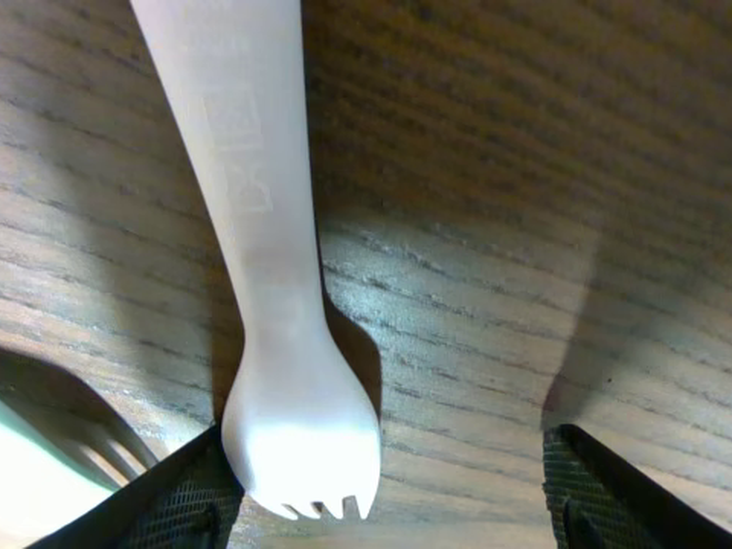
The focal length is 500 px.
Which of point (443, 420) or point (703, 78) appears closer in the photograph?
point (703, 78)

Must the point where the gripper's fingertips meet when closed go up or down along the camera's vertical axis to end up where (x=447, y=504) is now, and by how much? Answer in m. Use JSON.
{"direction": "down", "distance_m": 0.019}

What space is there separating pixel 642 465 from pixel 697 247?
0.06 m

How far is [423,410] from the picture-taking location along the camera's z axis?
95 millimetres

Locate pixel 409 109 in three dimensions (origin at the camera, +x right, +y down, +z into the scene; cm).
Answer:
(0.6, -2.1, 6.2)

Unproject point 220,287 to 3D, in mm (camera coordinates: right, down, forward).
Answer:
(-22, 2, 77)

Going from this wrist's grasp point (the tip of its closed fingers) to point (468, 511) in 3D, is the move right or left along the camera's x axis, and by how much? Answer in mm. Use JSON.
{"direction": "right", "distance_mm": 21}

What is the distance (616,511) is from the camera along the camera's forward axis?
6.3cm

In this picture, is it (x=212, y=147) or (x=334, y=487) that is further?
(x=334, y=487)

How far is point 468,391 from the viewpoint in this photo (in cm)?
9.2

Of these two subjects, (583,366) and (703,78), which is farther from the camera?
(583,366)

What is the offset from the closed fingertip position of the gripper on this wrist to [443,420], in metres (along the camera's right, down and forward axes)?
(0.012, -0.005, 0.001)

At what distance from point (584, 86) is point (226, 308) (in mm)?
60

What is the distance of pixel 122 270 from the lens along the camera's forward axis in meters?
0.07

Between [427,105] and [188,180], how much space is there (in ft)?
0.11

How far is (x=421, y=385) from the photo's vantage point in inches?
3.56

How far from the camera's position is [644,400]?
0.310 ft

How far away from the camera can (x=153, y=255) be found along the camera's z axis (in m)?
0.07

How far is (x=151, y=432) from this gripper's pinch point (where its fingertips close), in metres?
0.04

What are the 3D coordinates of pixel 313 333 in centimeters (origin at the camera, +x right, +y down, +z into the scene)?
(-0.8, 0.9, 7.6)

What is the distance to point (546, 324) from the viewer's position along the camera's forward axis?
3.27 inches

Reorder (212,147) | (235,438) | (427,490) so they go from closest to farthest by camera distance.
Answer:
(212,147) → (235,438) → (427,490)

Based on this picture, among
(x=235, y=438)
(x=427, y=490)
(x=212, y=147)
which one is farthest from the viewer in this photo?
(x=427, y=490)

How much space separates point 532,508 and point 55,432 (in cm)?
10.3

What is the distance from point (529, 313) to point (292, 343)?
0.129 feet

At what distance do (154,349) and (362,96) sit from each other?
0.178 feet

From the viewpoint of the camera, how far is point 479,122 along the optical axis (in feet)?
0.21
